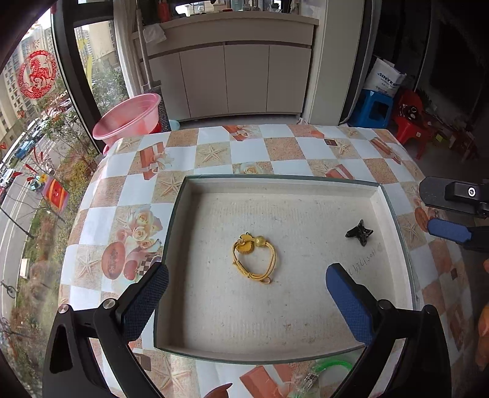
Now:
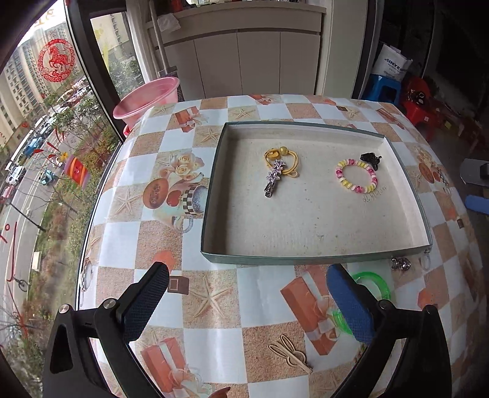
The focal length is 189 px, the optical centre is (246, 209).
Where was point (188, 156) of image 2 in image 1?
[146, 215]
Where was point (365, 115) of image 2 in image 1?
[357, 149]
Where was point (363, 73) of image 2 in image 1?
[355, 89]
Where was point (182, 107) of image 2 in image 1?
[148, 142]
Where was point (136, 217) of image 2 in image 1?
[96, 286]
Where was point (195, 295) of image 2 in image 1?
[157, 372]
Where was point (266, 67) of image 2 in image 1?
[254, 82]
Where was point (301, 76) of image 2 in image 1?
[289, 92]
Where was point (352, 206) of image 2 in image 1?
hidden
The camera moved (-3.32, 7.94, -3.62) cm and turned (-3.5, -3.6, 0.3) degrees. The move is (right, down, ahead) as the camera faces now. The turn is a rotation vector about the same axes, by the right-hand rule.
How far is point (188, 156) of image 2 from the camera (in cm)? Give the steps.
Same point in image 1: (146, 215)
Lens distortion: too large to triangulate
Depth by eye ~ 28.6 cm
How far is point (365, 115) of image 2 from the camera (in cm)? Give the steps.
Same point in image 1: (357, 149)
Lens distortion: too large to triangulate
Depth by eye ~ 34.4 cm
